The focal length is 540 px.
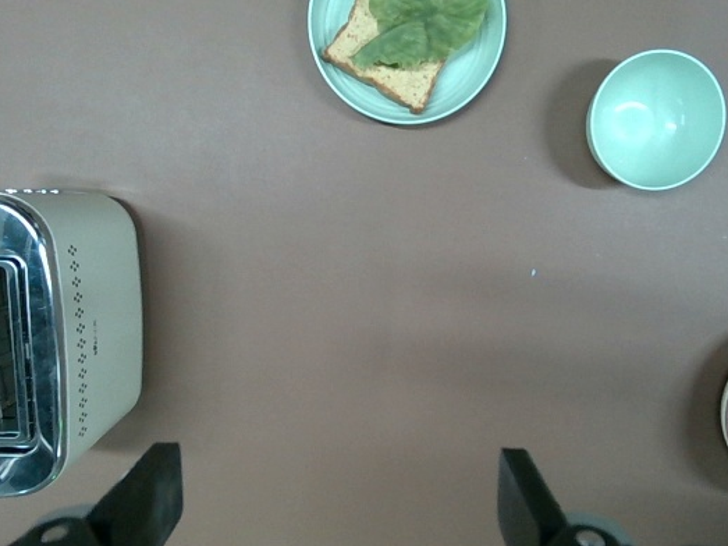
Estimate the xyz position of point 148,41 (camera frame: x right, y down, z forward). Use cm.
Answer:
(-22.5, -24.2, 56.4)

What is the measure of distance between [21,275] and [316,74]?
33.6cm

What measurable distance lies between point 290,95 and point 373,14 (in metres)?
0.118

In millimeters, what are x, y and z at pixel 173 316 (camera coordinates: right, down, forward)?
(-212, 49, 603)

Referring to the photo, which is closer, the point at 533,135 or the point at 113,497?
the point at 113,497

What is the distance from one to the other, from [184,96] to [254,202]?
132 mm

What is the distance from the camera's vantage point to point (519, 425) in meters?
0.619

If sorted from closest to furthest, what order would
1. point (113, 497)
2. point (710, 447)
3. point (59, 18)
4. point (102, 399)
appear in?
point (113, 497) → point (102, 399) → point (59, 18) → point (710, 447)

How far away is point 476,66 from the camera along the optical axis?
557 mm

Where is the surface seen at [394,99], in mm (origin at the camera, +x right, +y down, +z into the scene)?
(32, -180, 560)

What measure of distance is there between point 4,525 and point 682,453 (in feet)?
2.635

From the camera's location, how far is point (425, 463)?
0.625 m

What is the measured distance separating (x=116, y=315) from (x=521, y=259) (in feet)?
1.390

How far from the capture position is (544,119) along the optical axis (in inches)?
22.59

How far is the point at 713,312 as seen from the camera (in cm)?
60.1

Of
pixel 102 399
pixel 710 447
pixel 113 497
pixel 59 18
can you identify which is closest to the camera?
pixel 113 497

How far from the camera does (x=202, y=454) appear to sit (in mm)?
625

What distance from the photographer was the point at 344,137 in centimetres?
57.7

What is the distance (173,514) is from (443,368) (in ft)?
1.593

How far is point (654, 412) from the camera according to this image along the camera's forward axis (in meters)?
0.617

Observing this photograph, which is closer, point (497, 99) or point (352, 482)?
point (497, 99)

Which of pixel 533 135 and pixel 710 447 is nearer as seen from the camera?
pixel 533 135

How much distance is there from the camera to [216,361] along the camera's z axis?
2.001 ft
